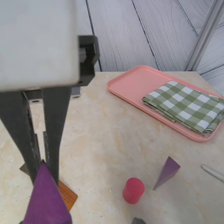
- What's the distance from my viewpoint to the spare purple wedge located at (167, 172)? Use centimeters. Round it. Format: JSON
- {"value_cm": 30}
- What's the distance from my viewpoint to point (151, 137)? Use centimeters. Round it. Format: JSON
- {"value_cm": 40}
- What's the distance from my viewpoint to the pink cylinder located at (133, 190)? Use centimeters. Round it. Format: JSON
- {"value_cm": 26}
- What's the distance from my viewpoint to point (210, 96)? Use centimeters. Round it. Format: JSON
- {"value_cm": 54}
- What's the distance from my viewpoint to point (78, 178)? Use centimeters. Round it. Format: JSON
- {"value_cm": 29}
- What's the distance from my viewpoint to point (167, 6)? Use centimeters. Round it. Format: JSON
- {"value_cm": 61}
